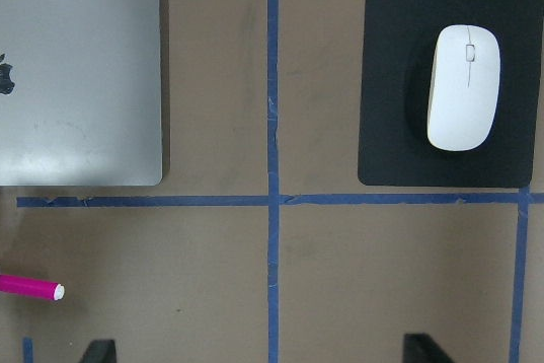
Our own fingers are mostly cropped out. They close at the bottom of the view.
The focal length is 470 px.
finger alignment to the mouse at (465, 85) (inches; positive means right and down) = [7.9, -4.3]
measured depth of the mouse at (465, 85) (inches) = 16.2
